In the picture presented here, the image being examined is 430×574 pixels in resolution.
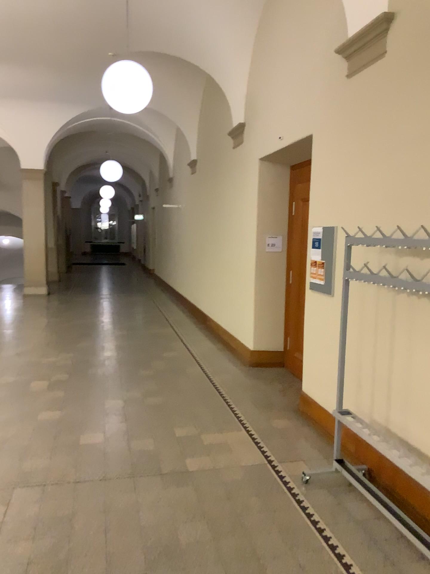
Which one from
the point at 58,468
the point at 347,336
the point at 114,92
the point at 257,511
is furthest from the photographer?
the point at 114,92

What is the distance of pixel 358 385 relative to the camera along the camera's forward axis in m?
3.73

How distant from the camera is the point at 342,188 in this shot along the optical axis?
3914 mm

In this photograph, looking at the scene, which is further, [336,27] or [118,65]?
[118,65]

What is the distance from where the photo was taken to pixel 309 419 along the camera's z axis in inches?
173

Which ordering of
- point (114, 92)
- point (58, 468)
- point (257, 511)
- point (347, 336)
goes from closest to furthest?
point (257, 511) → point (58, 468) → point (347, 336) → point (114, 92)

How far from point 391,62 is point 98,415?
148 inches

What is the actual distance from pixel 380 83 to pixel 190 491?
3122mm

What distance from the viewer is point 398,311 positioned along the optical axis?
10.3 feet

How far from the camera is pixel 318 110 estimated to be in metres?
4.34

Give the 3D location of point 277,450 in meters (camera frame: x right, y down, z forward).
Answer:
(0.51, 1.37, 3.82)

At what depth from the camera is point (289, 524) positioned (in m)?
2.86

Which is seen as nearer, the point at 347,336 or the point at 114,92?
the point at 347,336

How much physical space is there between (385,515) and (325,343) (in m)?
1.60

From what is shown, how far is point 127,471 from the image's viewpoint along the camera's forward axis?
11.3 ft

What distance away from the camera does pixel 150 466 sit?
11.6 ft

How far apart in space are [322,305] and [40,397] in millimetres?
2938

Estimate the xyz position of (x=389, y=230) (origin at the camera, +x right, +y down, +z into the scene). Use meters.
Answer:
(1.22, -0.34, 3.29)

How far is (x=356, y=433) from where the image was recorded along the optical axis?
10.1ft

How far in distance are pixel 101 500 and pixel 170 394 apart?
1.94 m

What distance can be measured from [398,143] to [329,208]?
1050 mm

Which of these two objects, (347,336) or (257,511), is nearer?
(257,511)

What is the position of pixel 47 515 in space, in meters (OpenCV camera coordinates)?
(-1.01, 1.42, 2.88)
